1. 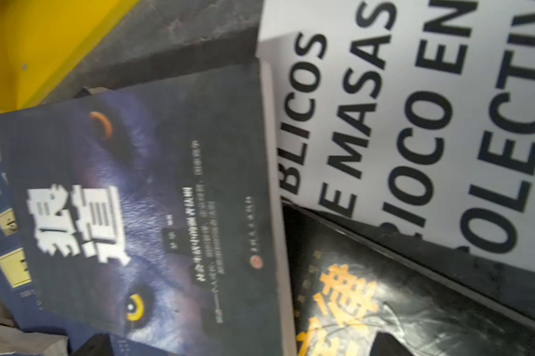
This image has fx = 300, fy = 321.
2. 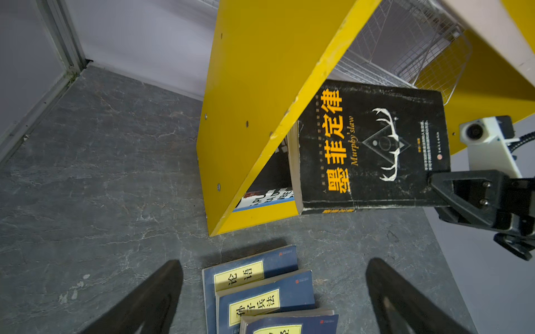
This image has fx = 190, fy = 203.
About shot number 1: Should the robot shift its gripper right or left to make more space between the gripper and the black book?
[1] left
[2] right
2
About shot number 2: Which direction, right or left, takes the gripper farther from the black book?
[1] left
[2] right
1
